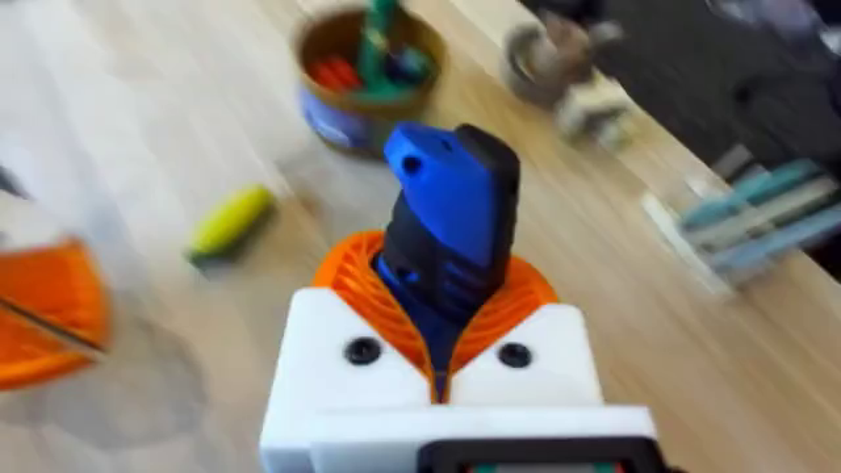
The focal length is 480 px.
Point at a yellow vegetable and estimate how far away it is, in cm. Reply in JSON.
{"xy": [234, 218], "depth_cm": 40.3}
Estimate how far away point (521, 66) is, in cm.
56.3
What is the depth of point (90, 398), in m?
0.347
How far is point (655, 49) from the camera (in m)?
2.096
